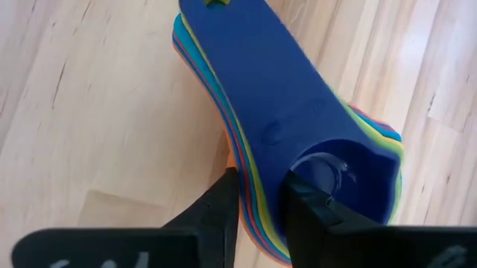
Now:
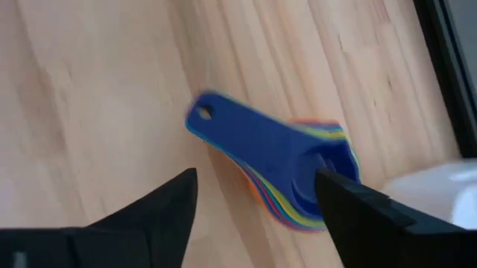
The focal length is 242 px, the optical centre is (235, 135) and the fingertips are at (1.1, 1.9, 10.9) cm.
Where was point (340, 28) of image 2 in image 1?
[439, 90]
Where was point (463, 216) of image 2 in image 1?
out of view
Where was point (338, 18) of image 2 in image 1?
[444, 78]
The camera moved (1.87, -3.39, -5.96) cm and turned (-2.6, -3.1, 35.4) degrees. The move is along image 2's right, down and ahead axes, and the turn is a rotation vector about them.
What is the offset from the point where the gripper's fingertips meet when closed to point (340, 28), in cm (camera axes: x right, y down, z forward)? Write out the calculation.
Match in image 1: (439, 90)
Lens distortion: small
Without the rotation = (439, 90) rotated by (2.6, 3.1, -35.4) degrees = (394, -45)
Shift in y = -45 − 28 = -73 px
Pixels from centre = -45 − 135 = -180 px
Depth = (focal length × move down − pixels from centre × move ahead) / shift = (242 × (-3.39) − (-180) × (-5.96)) / (-73) = (-820.38 − 1072.8) / (-73) = -1893.18 / (-73) = 25.9 cm
Right of the camera ≈ 11.3 cm
Down from the camera ≈ -11.6 cm
From the fingertips = (right, down, depth) − fingertips = (11.3, -11.6, 25.9) − (1.1, 1.9, 10.9) = (10.2, -13.5, 15.0) cm
Is that point where the fingertips would close? no
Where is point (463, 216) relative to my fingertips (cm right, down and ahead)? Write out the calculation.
Match in image 1: out of view, so can't triangulate
Depth by eye ≈ 18.2 cm
Right of the camera ≈ 17.4 cm
Down from the camera ≈ 6.2 cm
From the fingertips = (right, down, depth) − fingertips = (17.4, 6.2, 18.2) − (1.1, 1.9, 10.9) = (16.3, 4.3, 7.3) cm
Is that point where the fingertips would close? no
